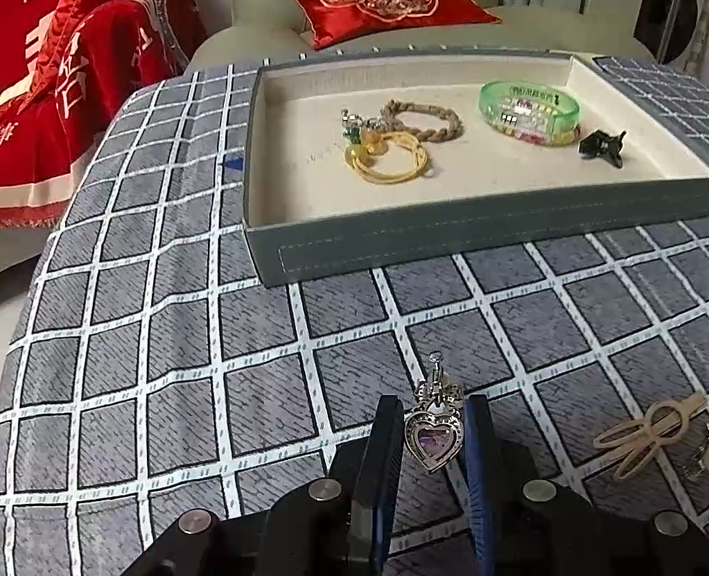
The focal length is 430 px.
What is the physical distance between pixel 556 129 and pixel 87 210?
0.325 m

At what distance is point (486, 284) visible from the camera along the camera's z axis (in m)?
0.189

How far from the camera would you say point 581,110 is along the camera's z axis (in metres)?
0.311

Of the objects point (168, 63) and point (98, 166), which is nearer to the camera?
point (98, 166)

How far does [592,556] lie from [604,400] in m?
0.109

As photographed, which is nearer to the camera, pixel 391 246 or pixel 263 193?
pixel 391 246

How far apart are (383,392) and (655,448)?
0.358ft

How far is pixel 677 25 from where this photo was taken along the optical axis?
4.210 feet

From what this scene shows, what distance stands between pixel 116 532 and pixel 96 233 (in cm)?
17.7

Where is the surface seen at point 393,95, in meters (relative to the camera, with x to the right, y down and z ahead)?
(0.027, -0.157, 0.323)

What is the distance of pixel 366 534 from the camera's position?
71mm

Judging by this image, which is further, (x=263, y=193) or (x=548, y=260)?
(x=263, y=193)

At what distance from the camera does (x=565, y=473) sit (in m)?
0.128

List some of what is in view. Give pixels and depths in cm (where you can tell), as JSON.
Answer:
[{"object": "braided bracelet", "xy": [430, 120]}, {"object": "red blanket", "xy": [0, 101]}, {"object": "green bangle", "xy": [531, 109]}, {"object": "silver heart pendant", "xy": [431, 435], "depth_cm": 12.8}, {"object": "gold bracelet", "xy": [391, 157]}, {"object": "grey jewelry tray", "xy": [486, 234], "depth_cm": 19.5}]

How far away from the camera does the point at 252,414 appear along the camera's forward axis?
0.156 m

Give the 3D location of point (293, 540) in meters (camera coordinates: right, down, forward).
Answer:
(-0.013, 0.044, 0.066)

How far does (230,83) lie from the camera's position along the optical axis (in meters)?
0.384

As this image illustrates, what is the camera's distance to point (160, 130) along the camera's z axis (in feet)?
1.047
